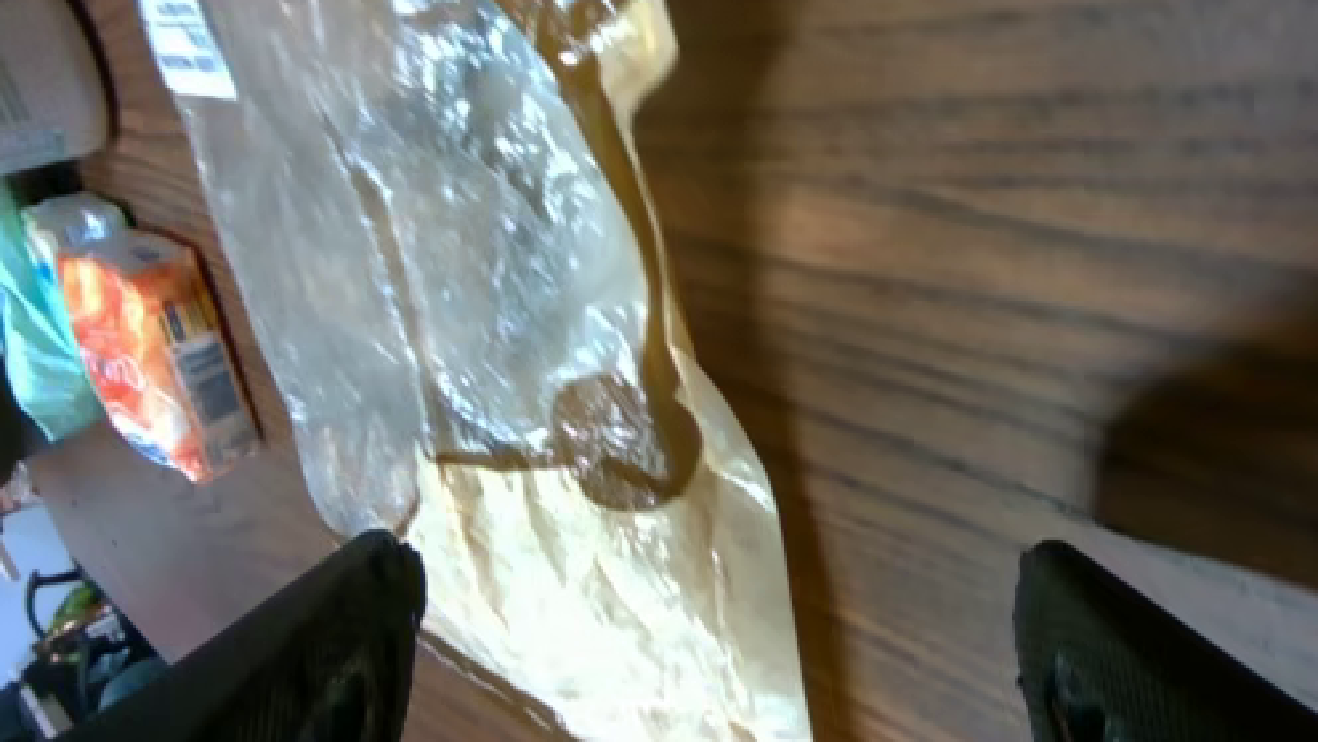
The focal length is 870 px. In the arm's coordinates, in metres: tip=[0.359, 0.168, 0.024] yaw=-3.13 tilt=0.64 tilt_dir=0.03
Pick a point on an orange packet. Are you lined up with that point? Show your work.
Orange packet: at (144, 317)
Going straight down, the gripper lands at: (875, 441)
Error right in the picture ≈ -0.234 m
Error up in the picture ≈ -0.052 m (measured parallel to the ground, though from here the point appears above the landing spot)
Picture right, in the arm's axes = (cos(yaw), sin(yaw)) = (cos(-3.13), sin(-3.13)) = (-1.000, -0.012)
Picture up, in the arm's axes = (-sin(yaw), cos(yaw)) = (0.012, -1.000)
Move = error right × picture right + error up × picture up = -0.234 × (-1.000, -0.012) + (-0.052) × (0.012, -1.000) = (0.233, 0.055) m
Goal = tip + move = (0.359, 0.168) + (0.233, 0.055) = (0.592, 0.223) m
Distance to move = √(0.233² + 0.055²) = 0.239 m
Lined up (within 0.02 m)? 0.239 ≥ 0.02, so no
